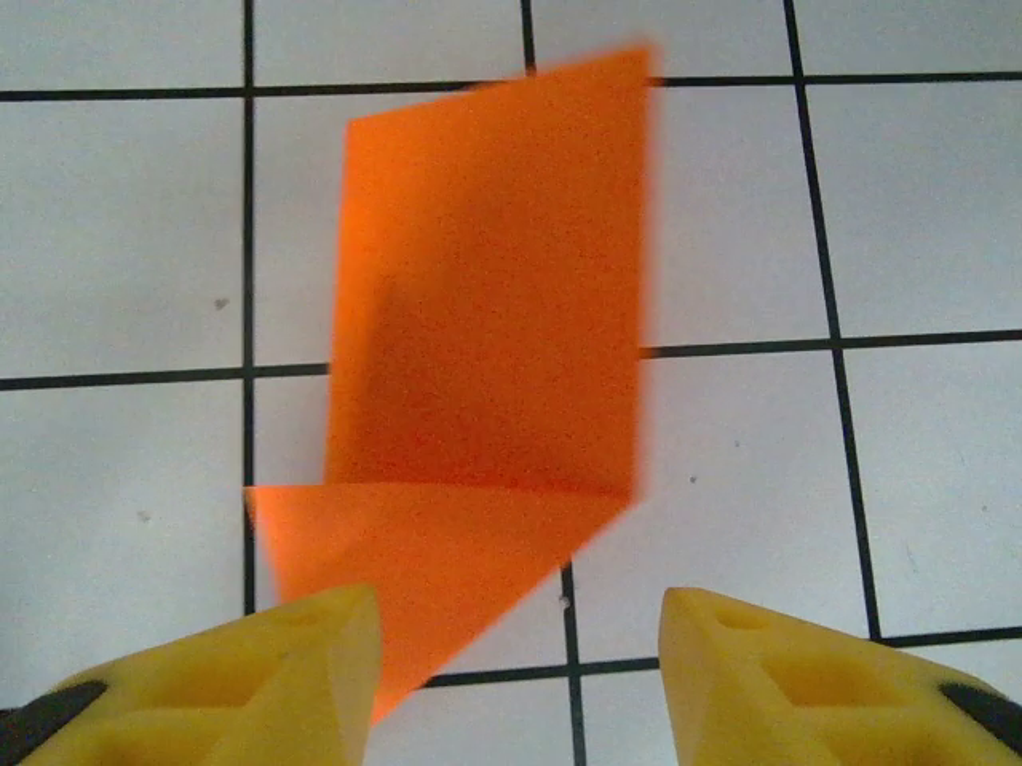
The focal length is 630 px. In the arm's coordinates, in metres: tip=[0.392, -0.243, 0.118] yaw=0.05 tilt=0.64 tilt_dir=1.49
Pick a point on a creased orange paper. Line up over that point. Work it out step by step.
Creased orange paper: pixel (479, 319)
Spot straight below the gripper: (483, 552)
Gap right in the image ≈ -0.002 m
Gap up in the image ≈ 0.074 m
Image right, in the arm's axes = (cos(yaw), sin(yaw)) = (cos(0.05), sin(0.05)) = (0.999, 0.050)
Image up, in the arm's axes = (-sin(yaw), cos(yaw)) = (-0.050, 0.999)
Move = gap right × image right + gap up × image up = -0.002 × (0.999, 0.050) + 0.074 × (-0.050, 0.999) = (-0.006, 0.074) m
New position = tip + move = (0.392, -0.243) + (-0.006, 0.074) = (0.386, -0.169) m
Length of the move = √((-0.006)² + 0.074²) = 0.074 m
Lined up before moving (within 0.02 m)? 0.074 ≥ 0.02, so no
